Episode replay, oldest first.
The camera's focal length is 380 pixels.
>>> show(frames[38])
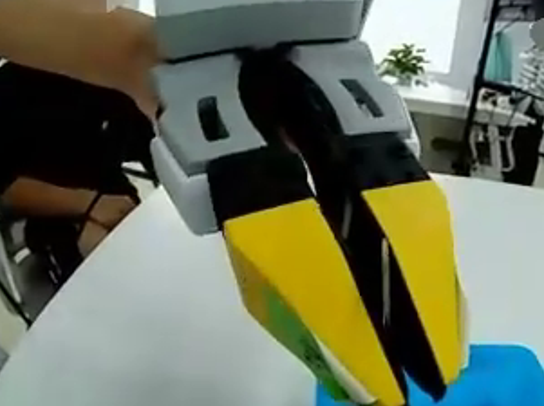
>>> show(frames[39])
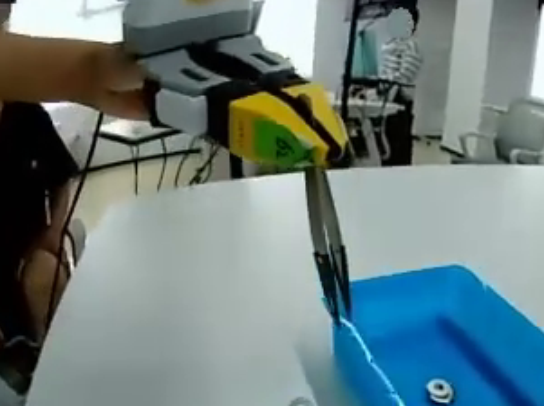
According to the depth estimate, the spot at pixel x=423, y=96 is 4.52 m from the camera.
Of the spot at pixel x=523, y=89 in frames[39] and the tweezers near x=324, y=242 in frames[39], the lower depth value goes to the tweezers near x=324, y=242 in frames[39].
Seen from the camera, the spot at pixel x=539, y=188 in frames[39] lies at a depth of 0.65 m.
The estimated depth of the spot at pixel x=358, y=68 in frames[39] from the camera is 1.85 m.
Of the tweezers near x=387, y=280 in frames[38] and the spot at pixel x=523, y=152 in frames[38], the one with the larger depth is the spot at pixel x=523, y=152 in frames[38].
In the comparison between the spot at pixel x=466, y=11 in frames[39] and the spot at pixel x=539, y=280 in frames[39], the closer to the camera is the spot at pixel x=539, y=280 in frames[39].
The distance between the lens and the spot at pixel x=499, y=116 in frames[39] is 3.39 m.
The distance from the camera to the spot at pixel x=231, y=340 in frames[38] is 0.26 m.
